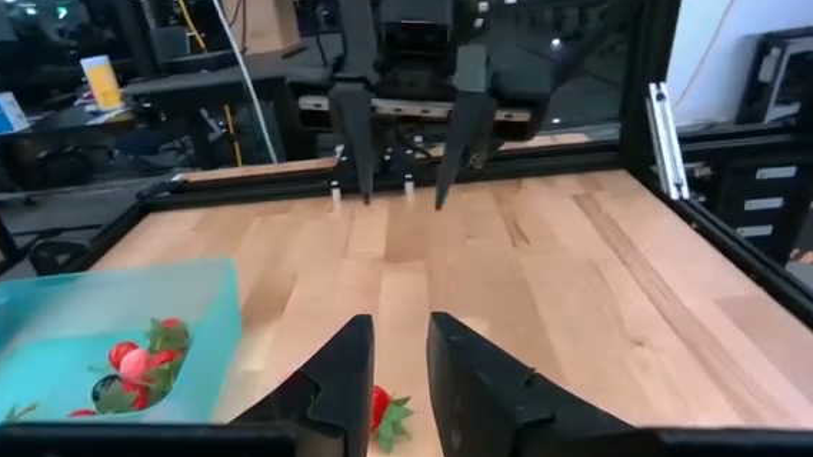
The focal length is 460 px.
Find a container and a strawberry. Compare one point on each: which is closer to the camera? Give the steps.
Container: at (10, 352), depth: about 46.0 cm
Strawberry: at (389, 409), depth: about 30.6 cm
Compare the depths: 30.6 < 46.0
Closer to the camera: strawberry
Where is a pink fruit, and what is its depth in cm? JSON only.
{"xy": [135, 362], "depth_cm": 37.6}
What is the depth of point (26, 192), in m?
3.474
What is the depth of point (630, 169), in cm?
63.1
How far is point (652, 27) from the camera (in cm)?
54.5
